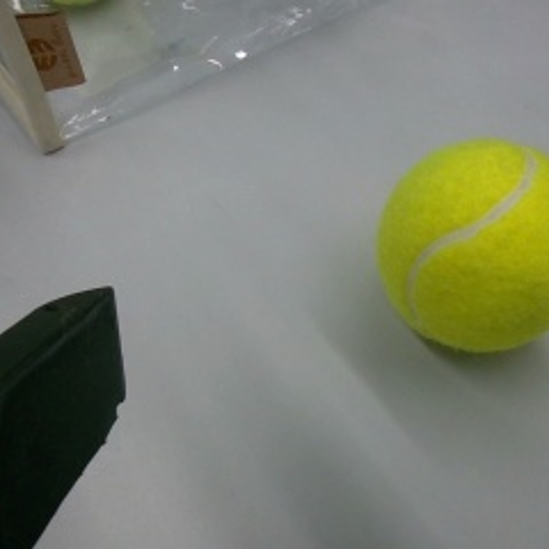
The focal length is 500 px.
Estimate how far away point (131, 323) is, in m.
0.184
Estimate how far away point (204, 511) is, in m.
0.150
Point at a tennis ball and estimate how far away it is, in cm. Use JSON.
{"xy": [486, 239], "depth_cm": 12.9}
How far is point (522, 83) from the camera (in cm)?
25.5
